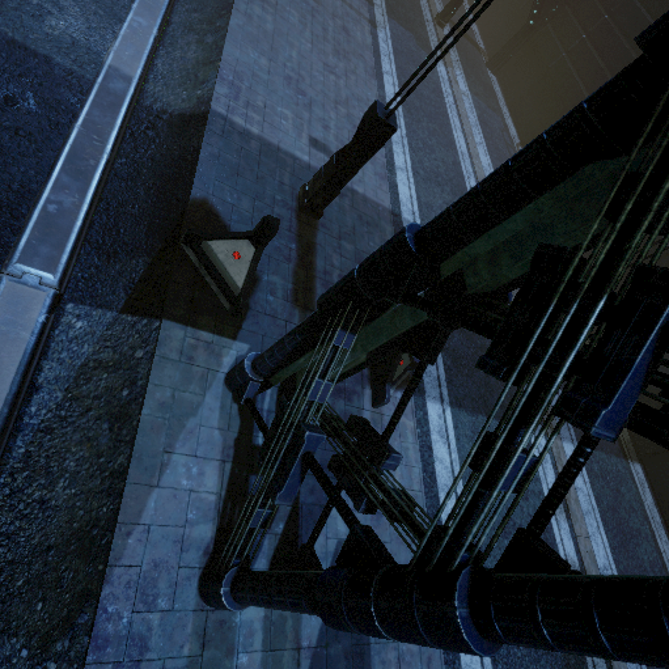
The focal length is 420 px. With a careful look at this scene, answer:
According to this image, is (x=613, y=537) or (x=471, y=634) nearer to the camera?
(x=471, y=634)

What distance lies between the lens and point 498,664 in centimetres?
702

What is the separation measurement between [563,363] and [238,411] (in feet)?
15.3

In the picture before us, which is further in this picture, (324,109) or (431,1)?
(431,1)

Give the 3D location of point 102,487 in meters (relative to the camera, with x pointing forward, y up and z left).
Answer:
(4.89, -1.85, 2.81)

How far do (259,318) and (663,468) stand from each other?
13.3 m

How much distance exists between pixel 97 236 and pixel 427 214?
341 inches

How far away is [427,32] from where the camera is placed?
19825mm

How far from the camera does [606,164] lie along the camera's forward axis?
2.78 m

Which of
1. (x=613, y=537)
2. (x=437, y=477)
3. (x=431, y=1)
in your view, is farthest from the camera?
(x=431, y=1)

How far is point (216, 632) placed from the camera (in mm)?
4720

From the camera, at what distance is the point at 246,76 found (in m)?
9.57

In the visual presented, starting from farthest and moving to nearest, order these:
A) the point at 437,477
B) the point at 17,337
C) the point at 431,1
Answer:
the point at 431,1 → the point at 437,477 → the point at 17,337

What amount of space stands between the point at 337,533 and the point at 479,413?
15.8 feet

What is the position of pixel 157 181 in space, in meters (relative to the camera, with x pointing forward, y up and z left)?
(7.65, 2.89, 3.36)

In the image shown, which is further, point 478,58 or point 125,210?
point 478,58

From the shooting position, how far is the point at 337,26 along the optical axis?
1386cm

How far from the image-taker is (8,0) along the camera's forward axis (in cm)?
770

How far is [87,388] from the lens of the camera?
559cm

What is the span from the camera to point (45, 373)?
18.2ft

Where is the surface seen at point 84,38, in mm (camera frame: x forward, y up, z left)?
(8478, 6311, 5347)

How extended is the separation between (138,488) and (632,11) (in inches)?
984

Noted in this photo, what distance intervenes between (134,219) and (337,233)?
4122 mm
